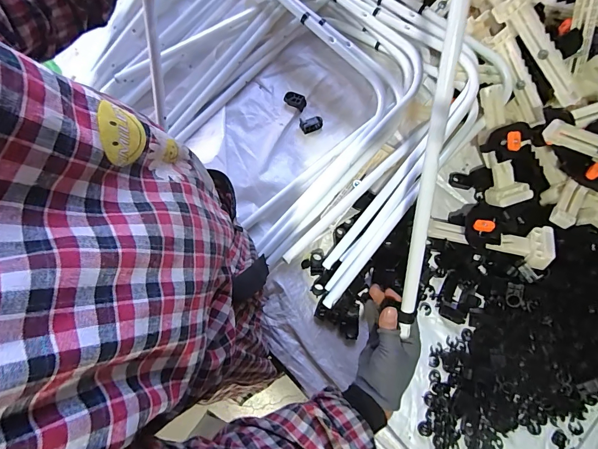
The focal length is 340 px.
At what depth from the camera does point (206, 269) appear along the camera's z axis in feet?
0.779

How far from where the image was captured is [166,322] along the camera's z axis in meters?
0.194

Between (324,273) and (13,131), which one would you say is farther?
(324,273)

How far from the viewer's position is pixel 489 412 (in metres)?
0.545

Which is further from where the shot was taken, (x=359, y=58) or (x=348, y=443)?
(x=359, y=58)

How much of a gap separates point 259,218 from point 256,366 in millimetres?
257

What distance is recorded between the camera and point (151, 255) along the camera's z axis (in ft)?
0.634

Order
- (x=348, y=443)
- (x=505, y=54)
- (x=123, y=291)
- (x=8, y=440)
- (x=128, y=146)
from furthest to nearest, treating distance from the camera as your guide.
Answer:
(x=505, y=54)
(x=348, y=443)
(x=128, y=146)
(x=123, y=291)
(x=8, y=440)

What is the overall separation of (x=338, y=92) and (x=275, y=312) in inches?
17.82

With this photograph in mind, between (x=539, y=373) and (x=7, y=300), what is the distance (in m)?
0.684

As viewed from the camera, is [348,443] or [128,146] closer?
[128,146]

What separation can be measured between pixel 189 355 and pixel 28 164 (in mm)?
140

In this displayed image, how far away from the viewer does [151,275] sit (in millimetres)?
193

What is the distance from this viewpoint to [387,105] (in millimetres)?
623

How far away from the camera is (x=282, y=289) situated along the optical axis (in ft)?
1.860

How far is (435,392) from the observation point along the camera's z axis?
1.842 ft

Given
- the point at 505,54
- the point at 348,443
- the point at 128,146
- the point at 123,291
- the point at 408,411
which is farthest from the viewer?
the point at 505,54

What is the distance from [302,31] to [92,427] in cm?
74.0

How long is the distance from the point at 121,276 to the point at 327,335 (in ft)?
1.483

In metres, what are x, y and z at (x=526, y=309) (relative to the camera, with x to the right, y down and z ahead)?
(0.377, 0.141, 0.569)

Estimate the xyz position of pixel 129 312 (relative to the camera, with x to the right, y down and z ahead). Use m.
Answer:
(-0.084, 0.044, 0.172)

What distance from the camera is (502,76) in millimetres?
616

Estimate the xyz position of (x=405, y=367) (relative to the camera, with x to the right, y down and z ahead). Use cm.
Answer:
(13.0, 17.5, 41.9)
